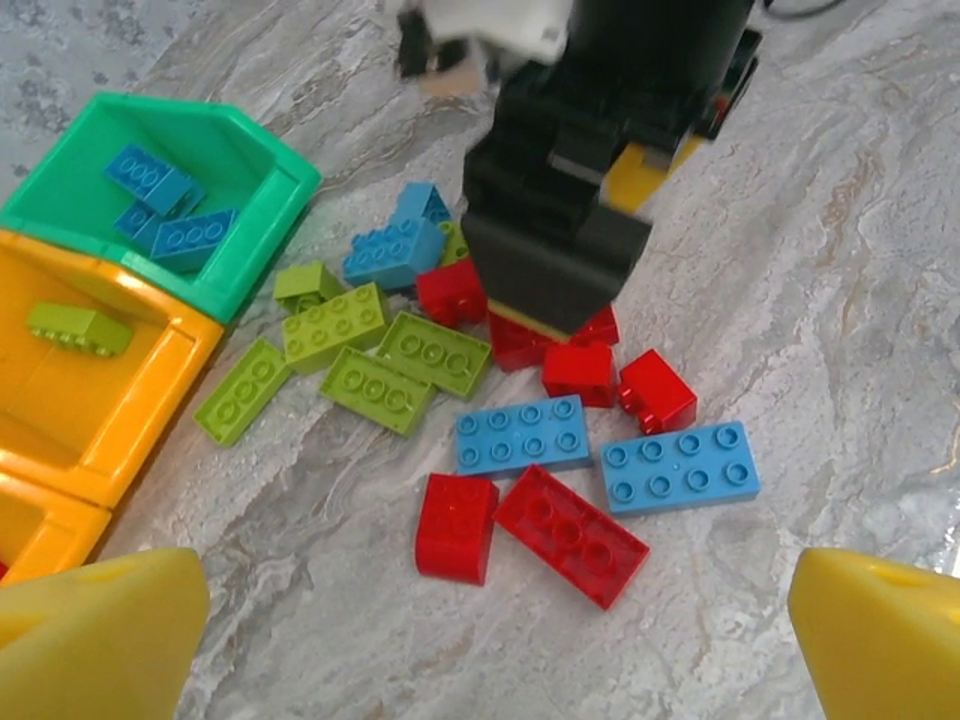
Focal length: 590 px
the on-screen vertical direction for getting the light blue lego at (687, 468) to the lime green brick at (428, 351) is up
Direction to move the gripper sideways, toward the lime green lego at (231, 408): left.
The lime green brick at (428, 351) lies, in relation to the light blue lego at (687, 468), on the left side of it in the image.
